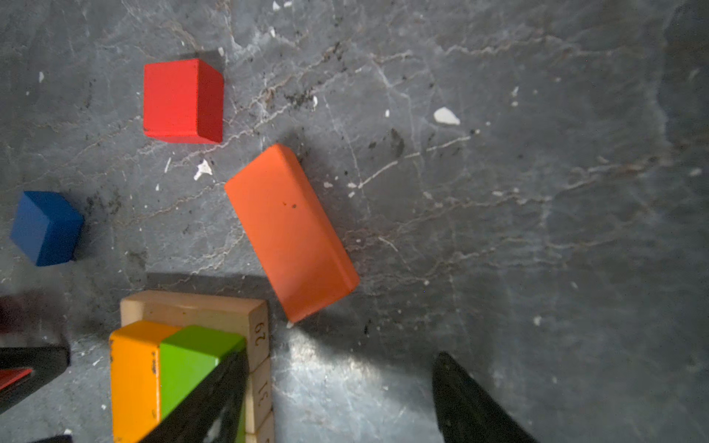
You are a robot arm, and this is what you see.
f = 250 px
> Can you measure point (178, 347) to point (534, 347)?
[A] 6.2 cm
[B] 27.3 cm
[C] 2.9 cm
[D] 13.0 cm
D
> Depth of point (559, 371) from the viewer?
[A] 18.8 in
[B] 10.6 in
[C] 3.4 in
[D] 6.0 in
C
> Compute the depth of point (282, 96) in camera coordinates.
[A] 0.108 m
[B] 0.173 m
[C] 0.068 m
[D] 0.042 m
A
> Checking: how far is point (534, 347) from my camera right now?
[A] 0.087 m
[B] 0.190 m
A
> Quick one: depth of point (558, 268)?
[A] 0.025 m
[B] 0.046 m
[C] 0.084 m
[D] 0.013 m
C
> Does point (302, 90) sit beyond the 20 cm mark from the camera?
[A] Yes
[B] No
B
